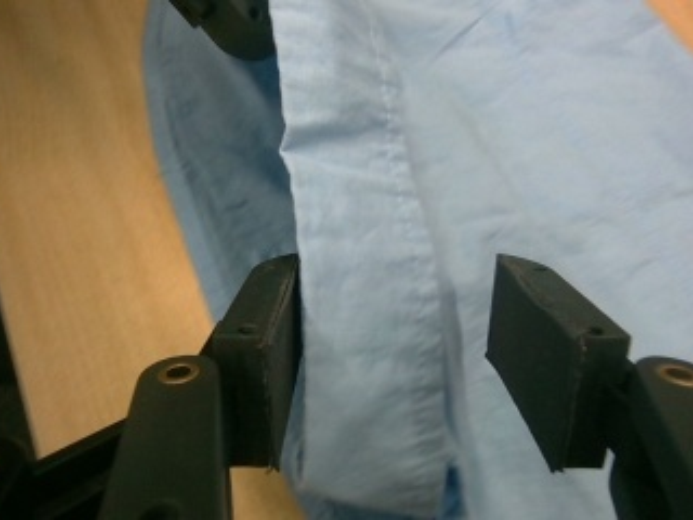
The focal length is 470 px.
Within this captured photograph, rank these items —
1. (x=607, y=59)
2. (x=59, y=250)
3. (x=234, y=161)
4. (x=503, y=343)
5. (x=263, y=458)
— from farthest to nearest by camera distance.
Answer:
(x=607, y=59), (x=234, y=161), (x=59, y=250), (x=503, y=343), (x=263, y=458)

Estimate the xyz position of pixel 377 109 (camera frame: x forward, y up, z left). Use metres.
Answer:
(0.099, 0.032, -0.007)

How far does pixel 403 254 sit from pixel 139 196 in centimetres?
10.6

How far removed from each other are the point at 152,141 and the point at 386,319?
12.3 centimetres

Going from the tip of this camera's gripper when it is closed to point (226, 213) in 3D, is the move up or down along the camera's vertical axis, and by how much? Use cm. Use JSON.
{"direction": "up", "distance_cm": 2.4}

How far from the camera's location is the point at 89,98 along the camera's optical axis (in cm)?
17.4

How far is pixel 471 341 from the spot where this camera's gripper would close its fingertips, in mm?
50

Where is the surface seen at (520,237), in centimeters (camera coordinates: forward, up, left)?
(17.2, 0.8, -6.4)

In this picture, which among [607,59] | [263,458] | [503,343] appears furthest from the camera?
[607,59]

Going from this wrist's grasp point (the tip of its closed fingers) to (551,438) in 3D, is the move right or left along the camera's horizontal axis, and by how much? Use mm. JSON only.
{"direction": "right", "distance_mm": 22}

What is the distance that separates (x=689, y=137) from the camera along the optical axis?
193 mm

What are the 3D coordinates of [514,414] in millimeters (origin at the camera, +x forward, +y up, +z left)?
(140, -47, -51)

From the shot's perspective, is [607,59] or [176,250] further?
[607,59]

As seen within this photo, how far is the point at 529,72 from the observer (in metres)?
0.21

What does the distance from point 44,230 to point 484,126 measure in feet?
0.55

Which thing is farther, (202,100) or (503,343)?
(202,100)

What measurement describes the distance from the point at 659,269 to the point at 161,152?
187 mm

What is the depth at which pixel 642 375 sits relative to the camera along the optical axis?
2.43 inches

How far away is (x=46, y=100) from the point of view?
171mm

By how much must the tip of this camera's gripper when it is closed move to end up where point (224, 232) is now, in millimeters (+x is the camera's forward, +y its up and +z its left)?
(40, 17, 51)

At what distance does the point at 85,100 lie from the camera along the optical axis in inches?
6.81

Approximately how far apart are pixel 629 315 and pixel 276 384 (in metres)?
0.14

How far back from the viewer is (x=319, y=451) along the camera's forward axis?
0.09 metres

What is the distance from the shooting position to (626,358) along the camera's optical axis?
2.63 inches

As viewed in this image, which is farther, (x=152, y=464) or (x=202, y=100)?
(x=202, y=100)

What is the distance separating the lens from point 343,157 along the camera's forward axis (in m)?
0.10

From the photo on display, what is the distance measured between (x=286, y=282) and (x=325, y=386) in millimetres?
20
